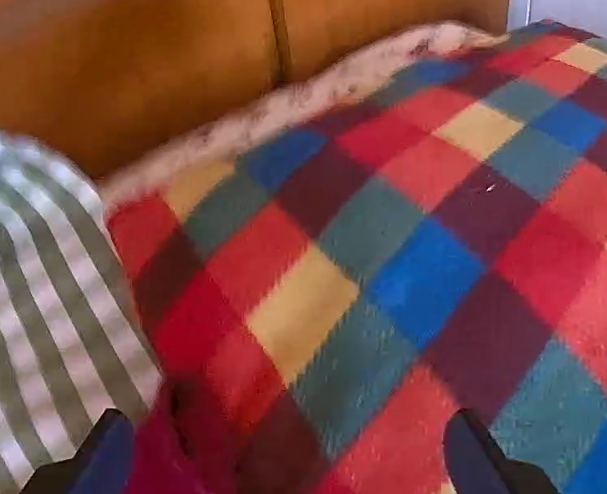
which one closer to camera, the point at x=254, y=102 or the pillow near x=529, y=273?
The pillow near x=529, y=273 is closest.
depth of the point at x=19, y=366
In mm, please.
Roughly 252 mm.
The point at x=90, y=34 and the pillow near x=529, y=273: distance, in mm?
Roughly 313 mm.
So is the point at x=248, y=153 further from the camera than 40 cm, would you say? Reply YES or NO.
NO.
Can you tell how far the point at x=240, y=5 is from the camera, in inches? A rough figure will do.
It's about 14 in away.
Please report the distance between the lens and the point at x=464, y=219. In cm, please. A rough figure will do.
About 23 cm from the camera.
